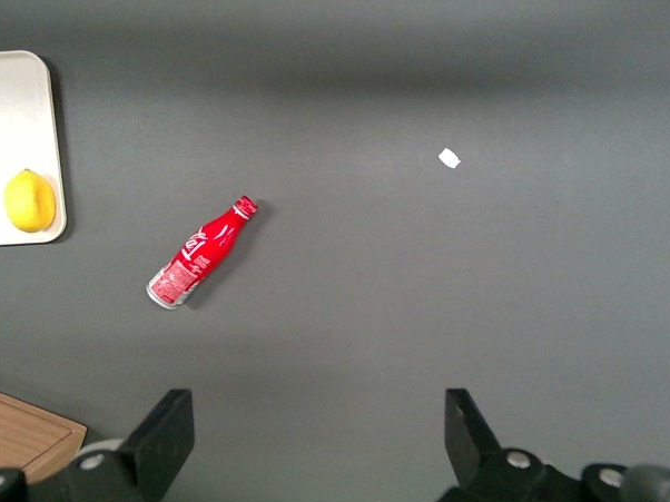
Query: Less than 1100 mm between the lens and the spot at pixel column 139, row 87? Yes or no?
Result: yes
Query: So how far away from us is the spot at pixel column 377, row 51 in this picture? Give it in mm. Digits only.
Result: 563
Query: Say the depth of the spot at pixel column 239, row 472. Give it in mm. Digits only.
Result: 642
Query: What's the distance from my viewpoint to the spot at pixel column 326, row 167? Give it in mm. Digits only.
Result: 580
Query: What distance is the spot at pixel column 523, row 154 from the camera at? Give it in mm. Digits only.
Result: 573
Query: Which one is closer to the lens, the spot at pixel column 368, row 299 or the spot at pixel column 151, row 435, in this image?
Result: spot at pixel column 151, row 435
